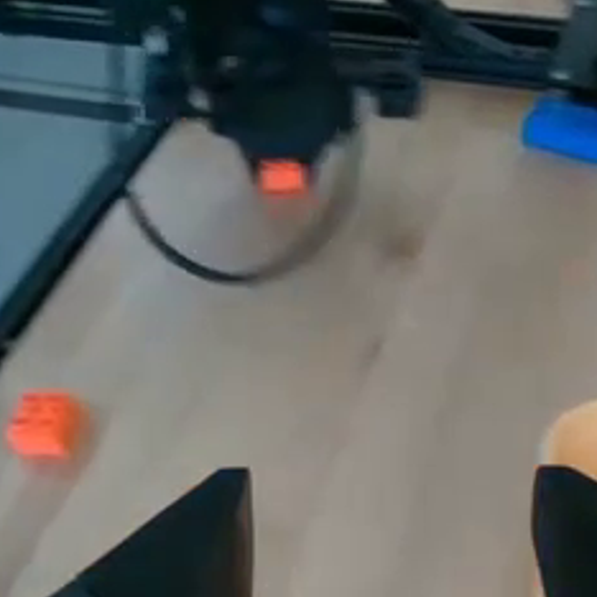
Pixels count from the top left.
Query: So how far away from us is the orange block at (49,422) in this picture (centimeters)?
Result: Around 48.9 cm.
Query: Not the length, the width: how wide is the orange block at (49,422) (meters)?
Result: Just about 0.044 m.
